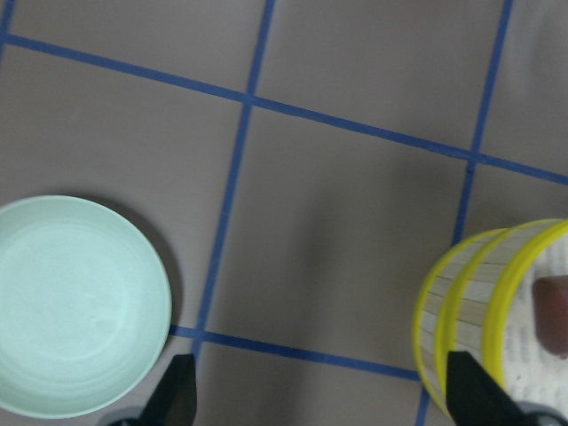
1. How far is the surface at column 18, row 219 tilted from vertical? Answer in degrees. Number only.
46
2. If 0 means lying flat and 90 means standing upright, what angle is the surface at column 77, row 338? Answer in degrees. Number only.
0
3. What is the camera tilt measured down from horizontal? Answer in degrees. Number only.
84
